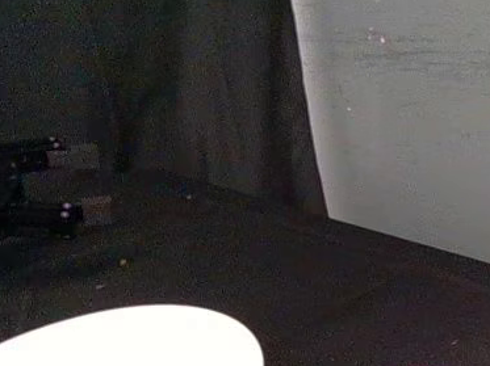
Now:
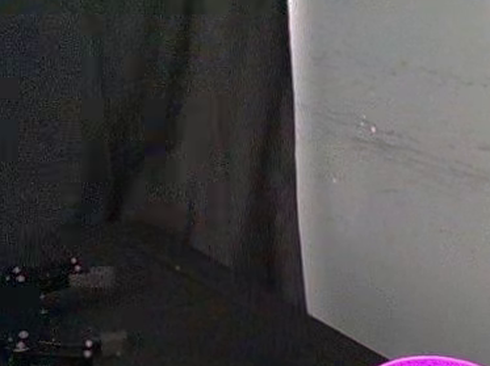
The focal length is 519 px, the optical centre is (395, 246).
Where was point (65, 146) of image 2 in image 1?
[62, 94]
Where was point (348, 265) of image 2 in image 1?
[374, 199]
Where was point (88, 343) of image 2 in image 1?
[66, 205]
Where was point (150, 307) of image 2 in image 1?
[158, 229]
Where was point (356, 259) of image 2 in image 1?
[382, 190]
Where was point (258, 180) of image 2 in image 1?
[267, 116]
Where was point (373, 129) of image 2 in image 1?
[382, 39]
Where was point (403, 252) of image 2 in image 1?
[430, 170]
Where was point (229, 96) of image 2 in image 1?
[226, 28]
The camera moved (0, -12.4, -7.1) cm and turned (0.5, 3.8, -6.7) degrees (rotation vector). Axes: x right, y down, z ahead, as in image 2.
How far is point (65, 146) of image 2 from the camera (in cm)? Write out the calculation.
In image 1: (62, 94)
Lens distortion: too large to triangulate
Depth by eye: about 80.7 cm
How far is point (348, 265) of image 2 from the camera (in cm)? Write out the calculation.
In image 1: (374, 199)
Lens distortion: small
With the camera's turn undone = (374, 199) rotated by (-0.5, -3.8, 6.7) degrees = (345, 199)
Disparity in y = 199 - 265 = -66 px
Pixels from centre = 199 - 246 = -47 px
Depth = (focal length * move down - pixels from centre * move ahead) / disparity = (519 * (-12.4) - (-47) * (-7.1)) / (-66) = (-6435.6 - 333.7) / (-66) = -6769.3 / (-66) = 102.6 cm
